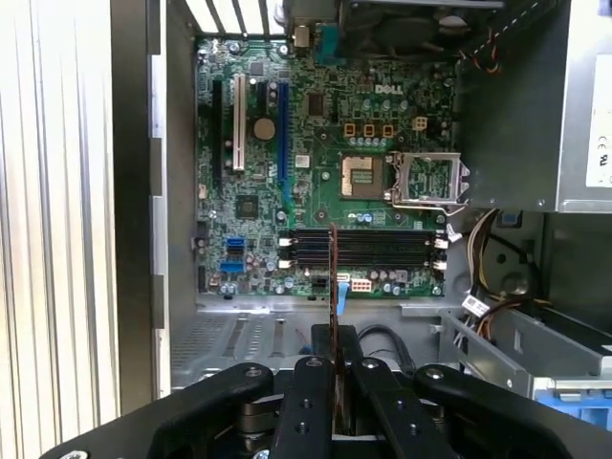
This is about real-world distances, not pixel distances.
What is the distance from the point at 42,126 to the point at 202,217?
7.08 inches

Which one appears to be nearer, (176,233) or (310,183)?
(176,233)

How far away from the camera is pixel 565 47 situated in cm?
22.4

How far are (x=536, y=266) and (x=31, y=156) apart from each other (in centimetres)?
52.4

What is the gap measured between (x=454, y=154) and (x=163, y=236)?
10.28 inches

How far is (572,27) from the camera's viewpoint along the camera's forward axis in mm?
220

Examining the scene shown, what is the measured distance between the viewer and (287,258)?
358 millimetres

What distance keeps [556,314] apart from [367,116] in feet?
0.806

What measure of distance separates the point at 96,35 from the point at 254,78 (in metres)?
0.161

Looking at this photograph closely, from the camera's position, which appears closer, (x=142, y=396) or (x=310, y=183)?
(x=142, y=396)

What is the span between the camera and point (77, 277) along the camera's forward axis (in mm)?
379

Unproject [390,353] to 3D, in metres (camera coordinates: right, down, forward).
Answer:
(0.088, 0.125, 0.396)

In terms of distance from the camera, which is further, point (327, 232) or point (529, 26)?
point (327, 232)

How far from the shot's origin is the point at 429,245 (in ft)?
1.211

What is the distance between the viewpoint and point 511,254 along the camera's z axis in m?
0.390

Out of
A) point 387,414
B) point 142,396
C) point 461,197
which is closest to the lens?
point 387,414

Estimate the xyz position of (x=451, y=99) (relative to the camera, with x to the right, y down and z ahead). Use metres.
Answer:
(0.140, -0.129, 0.362)

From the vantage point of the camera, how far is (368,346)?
0.396m

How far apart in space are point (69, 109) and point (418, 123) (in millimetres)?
335

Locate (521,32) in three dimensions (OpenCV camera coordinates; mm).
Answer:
(153, -144, 267)

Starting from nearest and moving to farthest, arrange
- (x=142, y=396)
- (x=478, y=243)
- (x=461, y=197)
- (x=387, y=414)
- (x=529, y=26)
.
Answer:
(x=387, y=414), (x=142, y=396), (x=529, y=26), (x=461, y=197), (x=478, y=243)

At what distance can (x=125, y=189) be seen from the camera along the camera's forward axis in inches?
8.13

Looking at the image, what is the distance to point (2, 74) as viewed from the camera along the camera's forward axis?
1.171 ft
